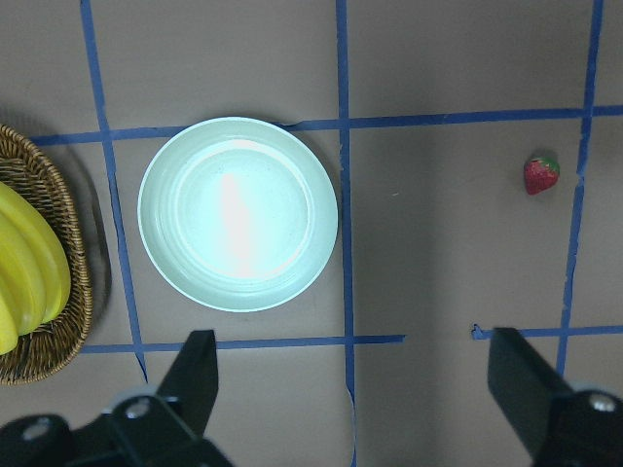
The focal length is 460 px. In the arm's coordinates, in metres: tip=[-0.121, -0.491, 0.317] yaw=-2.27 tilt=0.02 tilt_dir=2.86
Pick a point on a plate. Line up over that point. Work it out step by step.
Plate: pixel (238, 206)
Spot straight below the gripper: (334, 203)
Error right in the picture ≈ -0.097 m
Error up in the picture ≈ -0.004 m
Picture right, in the arm's axes = (cos(yaw), sin(yaw)) = (cos(-2.27), sin(-2.27)) = (-0.644, -0.765)
Picture up, in the arm's axes = (-sin(yaw), cos(yaw)) = (0.765, -0.644)
Move = error right × picture right + error up × picture up = -0.097 × (-0.644, -0.765) + (-0.004) × (0.765, -0.644) = (0.059, 0.077) m
Target = tip + move = (-0.121, -0.491) + (0.059, 0.077) = (-0.062, -0.414) m
Length of the move = √(0.059² + 0.077²) = 0.097 m
Lined up before the move (within 0.02 m)? 0.097 ≥ 0.02, so no
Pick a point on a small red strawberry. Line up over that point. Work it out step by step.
Small red strawberry: pixel (541, 170)
Spot straight below the gripper: (334, 203)
Error right in the picture ≈ 0.198 m
Error up in the picture ≈ 0.029 m
Picture right, in the arm's axes = (cos(yaw), sin(yaw)) = (cos(-2.27), sin(-2.27)) = (-0.644, -0.765)
Picture up, in the arm's axes = (-sin(yaw), cos(yaw)) = (0.765, -0.644)
Move = error right × picture right + error up × picture up = 0.198 × (-0.644, -0.765) + 0.029 × (0.765, -0.644) = (-0.105, -0.170) m
Target = tip + move = (-0.121, -0.491) + (-0.105, -0.170) = (-0.226, -0.661) m
Length of the move = √((-0.105)² + (-0.170)²) = 0.200 m
Lined up before the move (within 0.02 m)? 0.200 ≥ 0.02, so no
